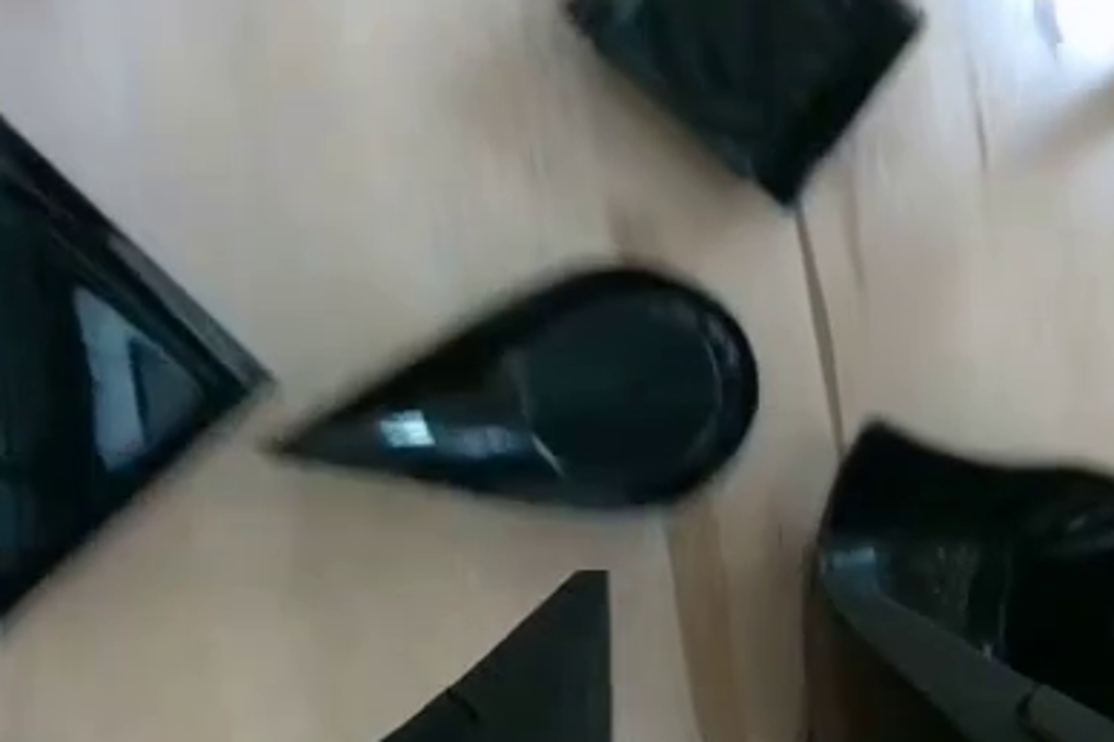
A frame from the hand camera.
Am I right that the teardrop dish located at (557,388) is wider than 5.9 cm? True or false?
false
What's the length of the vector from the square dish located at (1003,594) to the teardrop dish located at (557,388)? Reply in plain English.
Close to 10.1 cm.
